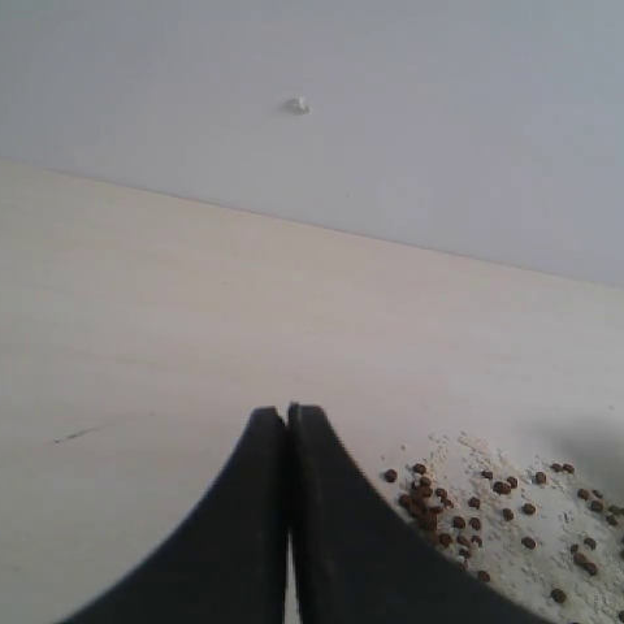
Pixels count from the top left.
In 3D, how far are the fingertips from the beans at pixel (x=527, y=508) (millimetres)? No need to be exact. Leave out the unit. 359
